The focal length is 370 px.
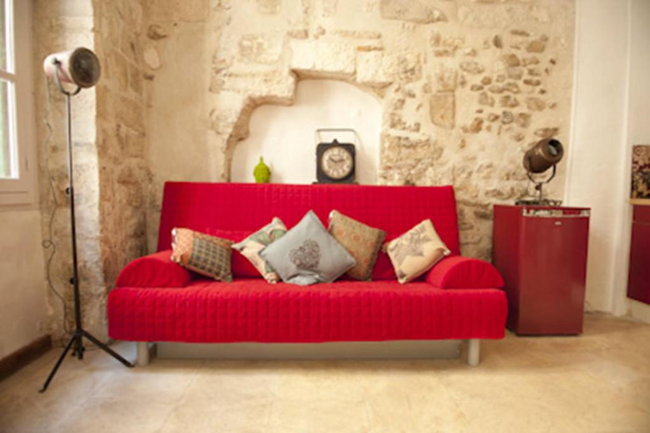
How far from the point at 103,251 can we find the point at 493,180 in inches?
112

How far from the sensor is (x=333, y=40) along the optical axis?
2.86m

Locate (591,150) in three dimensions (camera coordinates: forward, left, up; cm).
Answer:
(298, -212, 52)

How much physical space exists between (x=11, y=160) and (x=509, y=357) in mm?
3039

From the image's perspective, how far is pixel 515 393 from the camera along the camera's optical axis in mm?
1817

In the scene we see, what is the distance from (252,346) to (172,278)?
588 mm

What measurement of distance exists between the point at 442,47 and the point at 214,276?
239cm

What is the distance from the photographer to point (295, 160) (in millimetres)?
3039

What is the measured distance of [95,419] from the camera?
1.57m

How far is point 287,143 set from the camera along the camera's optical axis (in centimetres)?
303

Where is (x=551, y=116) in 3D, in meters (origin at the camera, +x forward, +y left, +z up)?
(2.99, -1.81, 0.80)

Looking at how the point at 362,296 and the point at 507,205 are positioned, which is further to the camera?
the point at 507,205

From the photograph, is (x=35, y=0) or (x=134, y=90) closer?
(x=35, y=0)

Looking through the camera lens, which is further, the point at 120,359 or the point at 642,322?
the point at 642,322

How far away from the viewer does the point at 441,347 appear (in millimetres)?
2182

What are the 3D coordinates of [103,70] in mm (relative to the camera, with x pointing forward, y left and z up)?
(2301, 1360, 896)

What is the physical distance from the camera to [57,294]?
7.43 feet

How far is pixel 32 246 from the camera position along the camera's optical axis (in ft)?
7.05

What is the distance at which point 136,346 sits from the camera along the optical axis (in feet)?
7.41

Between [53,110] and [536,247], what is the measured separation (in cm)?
313

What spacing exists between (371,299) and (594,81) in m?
2.59
